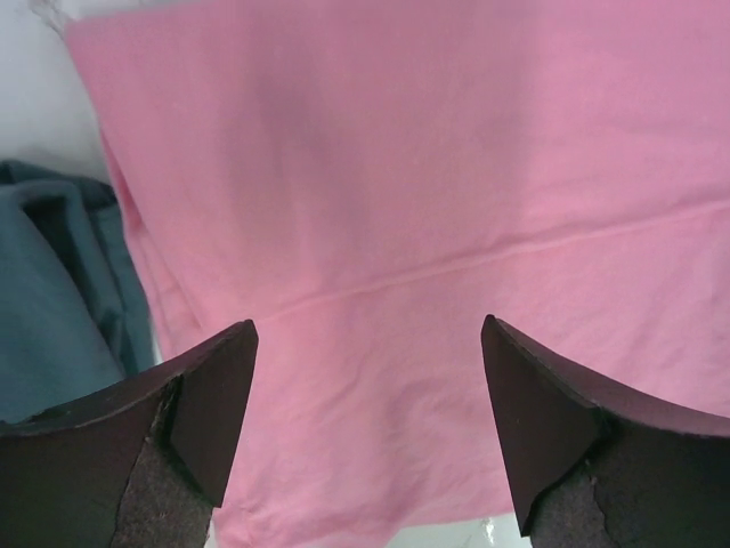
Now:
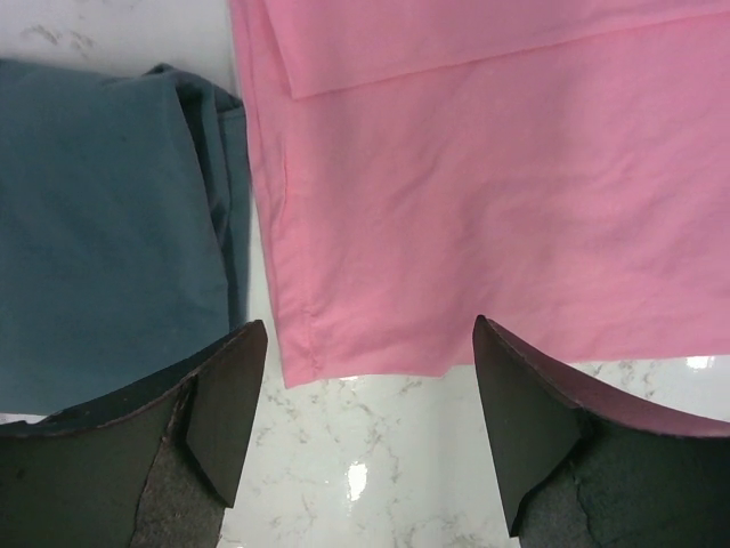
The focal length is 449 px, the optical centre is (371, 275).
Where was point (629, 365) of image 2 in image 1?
hidden
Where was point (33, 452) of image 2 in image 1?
on the gripper
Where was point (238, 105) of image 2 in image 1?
[116, 197]
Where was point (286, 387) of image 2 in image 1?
hidden
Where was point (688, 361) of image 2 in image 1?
hidden
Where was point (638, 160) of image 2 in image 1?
[561, 221]
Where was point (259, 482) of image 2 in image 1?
out of view
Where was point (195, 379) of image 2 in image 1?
on the gripper
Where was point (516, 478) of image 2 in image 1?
on the gripper
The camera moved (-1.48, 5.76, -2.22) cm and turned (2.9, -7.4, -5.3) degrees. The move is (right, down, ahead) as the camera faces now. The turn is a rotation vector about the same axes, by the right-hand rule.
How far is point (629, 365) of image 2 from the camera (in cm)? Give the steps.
Match in image 1: hidden, so can't triangulate
Depth ≈ 28.1 cm
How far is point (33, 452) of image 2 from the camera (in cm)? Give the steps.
Match in image 1: it moves with the camera, so can't triangulate
Depth ≈ 4.8 cm
